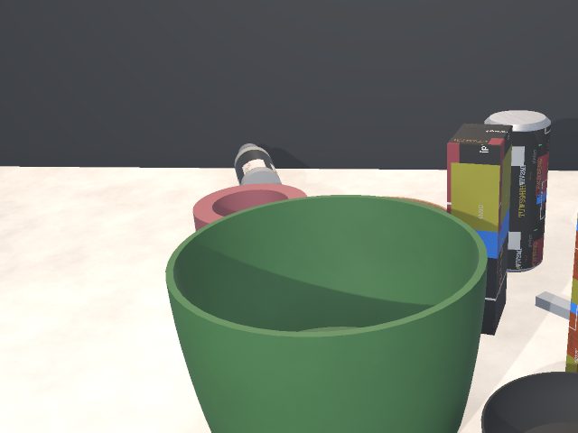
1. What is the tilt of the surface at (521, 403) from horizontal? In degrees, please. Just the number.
58
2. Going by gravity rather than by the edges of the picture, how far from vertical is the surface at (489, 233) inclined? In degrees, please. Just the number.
0
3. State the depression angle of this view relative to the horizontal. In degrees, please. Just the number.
22
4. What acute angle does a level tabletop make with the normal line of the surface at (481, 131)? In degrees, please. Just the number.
90
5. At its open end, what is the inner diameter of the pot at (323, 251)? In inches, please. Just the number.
7
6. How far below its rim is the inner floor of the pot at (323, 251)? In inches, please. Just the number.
4
